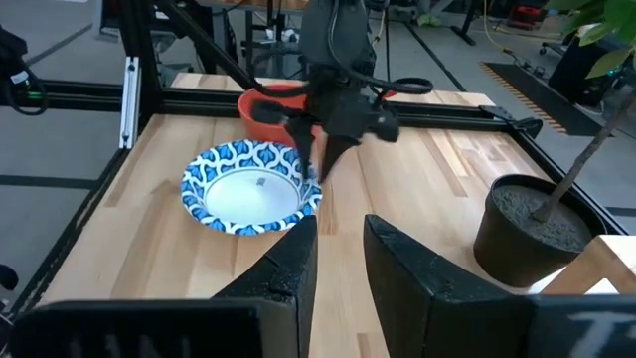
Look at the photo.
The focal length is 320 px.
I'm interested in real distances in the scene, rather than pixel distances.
The distance from the point at column 87, row 40 to the point at column 62, row 68 is 0.64 meters.
Of the point at column 558, row 57 and the point at column 62, row 68, the one with the larger depth is the point at column 558, row 57.
Looking at the point at column 87, row 40 and the point at column 92, row 225, the one further back is the point at column 87, row 40.
Along the camera's viewing axis, the point at column 195, row 121 is 0.61 meters out.
